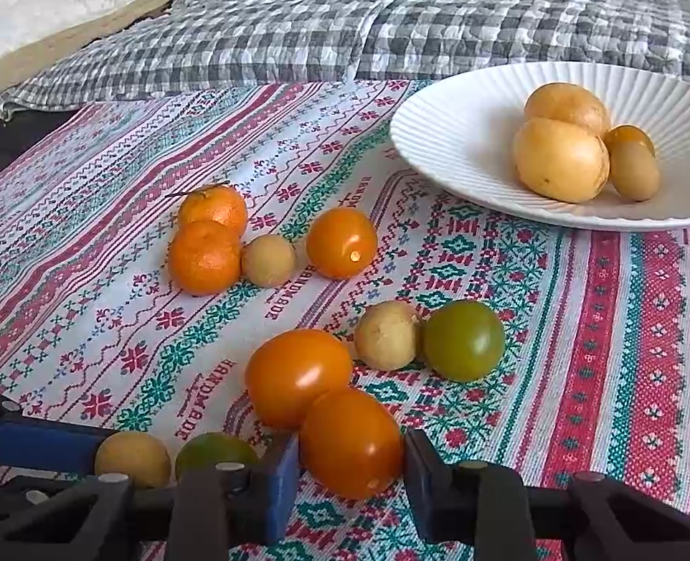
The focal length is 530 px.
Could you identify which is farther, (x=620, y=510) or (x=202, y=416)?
(x=202, y=416)

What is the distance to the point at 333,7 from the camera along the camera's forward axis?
48.0 centimetres

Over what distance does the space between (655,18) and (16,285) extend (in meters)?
0.540

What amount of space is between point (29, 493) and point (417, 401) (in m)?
0.132

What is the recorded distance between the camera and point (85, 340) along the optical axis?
0.241 metres

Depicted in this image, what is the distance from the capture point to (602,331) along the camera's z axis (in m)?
0.189

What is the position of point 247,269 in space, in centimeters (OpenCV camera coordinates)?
(-4.6, -0.6, 25.1)

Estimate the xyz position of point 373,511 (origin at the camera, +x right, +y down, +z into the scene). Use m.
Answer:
(0.009, 0.071, 0.153)

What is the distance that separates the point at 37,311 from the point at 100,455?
0.151m

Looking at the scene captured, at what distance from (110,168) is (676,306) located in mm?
431

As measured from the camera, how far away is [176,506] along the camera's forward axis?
7.8 cm

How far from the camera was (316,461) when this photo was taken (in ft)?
0.496

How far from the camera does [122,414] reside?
20.7cm

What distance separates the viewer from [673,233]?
0.222 metres

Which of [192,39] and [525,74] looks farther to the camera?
[192,39]

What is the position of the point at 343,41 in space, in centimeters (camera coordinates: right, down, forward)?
(-0.2, -21.6, 44.9)

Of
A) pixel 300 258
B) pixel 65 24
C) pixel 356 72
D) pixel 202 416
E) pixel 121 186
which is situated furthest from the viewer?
pixel 65 24

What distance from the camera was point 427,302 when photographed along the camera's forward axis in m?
0.227

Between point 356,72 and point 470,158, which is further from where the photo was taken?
point 356,72

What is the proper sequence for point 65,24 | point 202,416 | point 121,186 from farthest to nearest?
point 65,24, point 121,186, point 202,416

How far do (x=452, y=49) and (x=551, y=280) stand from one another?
0.270 metres

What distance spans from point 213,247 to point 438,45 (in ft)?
0.933

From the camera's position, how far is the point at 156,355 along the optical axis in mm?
226
